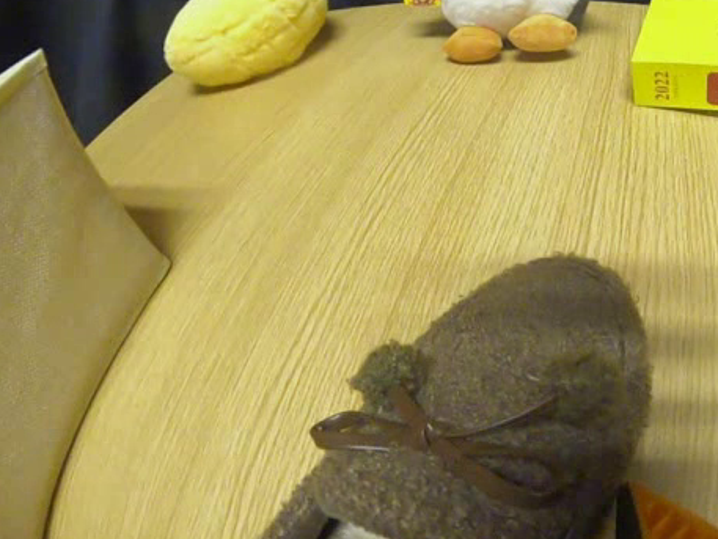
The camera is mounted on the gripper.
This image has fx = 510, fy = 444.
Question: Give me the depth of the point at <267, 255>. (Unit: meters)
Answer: 0.312 m.

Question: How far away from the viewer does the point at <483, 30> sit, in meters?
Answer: 0.385 m.

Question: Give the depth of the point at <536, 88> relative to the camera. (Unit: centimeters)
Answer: 35.6 cm.

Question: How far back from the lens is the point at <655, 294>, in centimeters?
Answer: 20.9 cm.

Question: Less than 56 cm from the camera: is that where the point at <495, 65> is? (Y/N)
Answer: Y.

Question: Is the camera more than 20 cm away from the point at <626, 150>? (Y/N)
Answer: Y.

